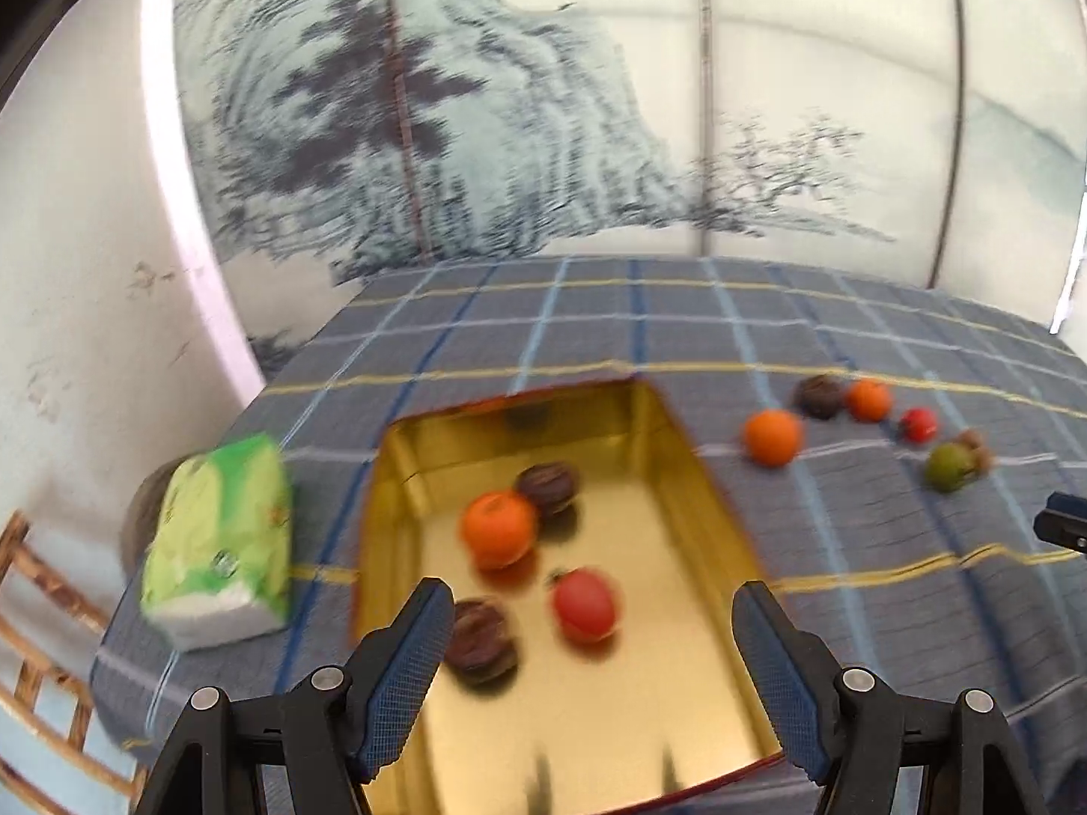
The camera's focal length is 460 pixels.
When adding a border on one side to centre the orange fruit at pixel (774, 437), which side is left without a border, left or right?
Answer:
left
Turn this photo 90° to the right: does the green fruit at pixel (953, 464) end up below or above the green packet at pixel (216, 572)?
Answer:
below
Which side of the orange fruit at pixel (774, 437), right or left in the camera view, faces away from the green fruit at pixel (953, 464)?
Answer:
left
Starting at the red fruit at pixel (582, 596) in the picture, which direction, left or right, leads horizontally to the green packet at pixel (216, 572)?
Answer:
left
